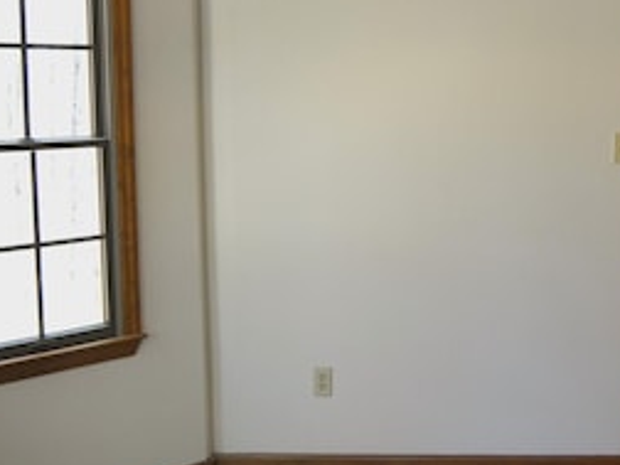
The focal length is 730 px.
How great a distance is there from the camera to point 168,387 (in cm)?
298

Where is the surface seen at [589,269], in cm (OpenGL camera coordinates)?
(105, -15, -264)

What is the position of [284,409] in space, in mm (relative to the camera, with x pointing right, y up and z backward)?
(-66, -675, -3037)

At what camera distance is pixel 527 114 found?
8.51 feet

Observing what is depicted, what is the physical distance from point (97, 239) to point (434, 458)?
1.48 metres

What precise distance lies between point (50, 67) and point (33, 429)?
1.19 meters

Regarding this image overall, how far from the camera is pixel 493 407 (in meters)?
2.84

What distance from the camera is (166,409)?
9.82ft

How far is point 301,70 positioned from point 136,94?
22.3 inches

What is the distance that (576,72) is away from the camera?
8.28 feet

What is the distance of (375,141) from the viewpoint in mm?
2759

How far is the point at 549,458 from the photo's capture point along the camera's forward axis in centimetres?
280

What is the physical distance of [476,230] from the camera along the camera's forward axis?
273 cm

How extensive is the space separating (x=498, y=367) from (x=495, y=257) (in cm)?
43

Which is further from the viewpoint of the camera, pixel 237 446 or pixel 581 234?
pixel 237 446

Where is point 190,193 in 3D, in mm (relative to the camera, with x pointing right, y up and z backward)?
(-406, 156, -2892)

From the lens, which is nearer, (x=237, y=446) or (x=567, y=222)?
(x=567, y=222)

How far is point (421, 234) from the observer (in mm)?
2780

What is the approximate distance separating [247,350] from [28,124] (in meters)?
1.11

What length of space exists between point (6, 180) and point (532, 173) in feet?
5.77
